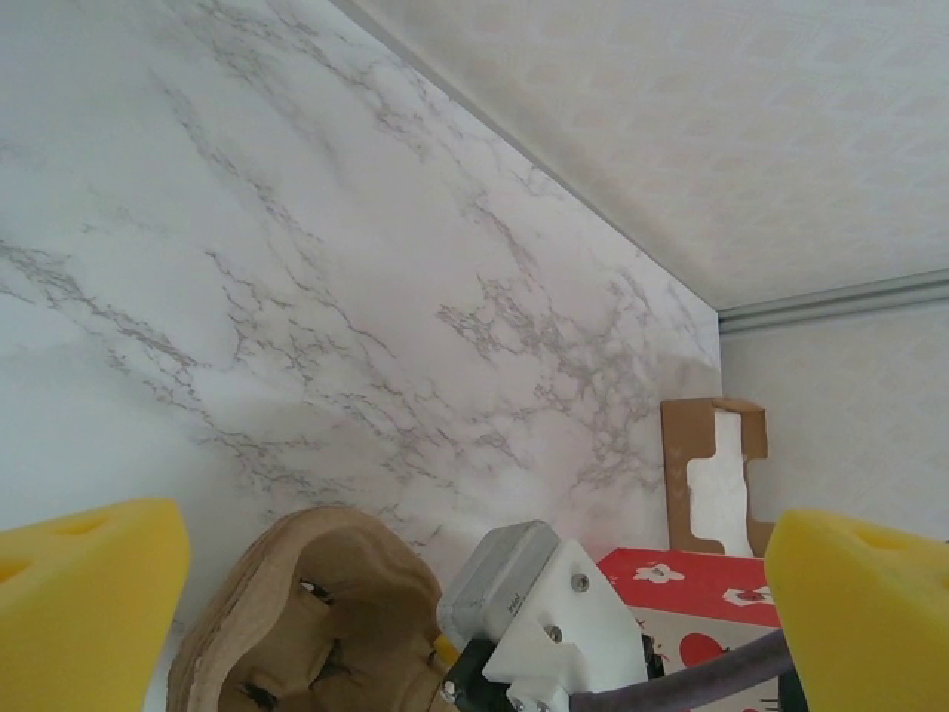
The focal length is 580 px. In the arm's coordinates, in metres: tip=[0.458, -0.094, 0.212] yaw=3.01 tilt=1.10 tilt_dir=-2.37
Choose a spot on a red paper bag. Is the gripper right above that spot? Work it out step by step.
Red paper bag: at (697, 583)
Spot straight below the gripper: (81, 514)
Error right in the picture ~ 0.377 m
Error up in the picture ~ -0.049 m
Picture right, in the arm's axes = (cos(yaw), sin(yaw)) = (cos(3.01), sin(3.01)) = (-0.991, 0.131)
Picture up, in the arm's axes = (-sin(yaw), cos(yaw)) = (-0.131, -0.991)
Move = error right * picture right + error up * picture up = 0.377 * (-0.991, 0.131) + (-0.049) * (-0.131, -0.991) = (-0.367, 0.098) m
Goal = tip + move = (0.458, -0.094) + (-0.367, 0.098) = (0.091, 0.004) m
Length of the move = sqrt((-0.367)**2 + 0.098**2) = 0.380 m
Lined up (within 0.02 m)? 0.380 >= 0.02, so no
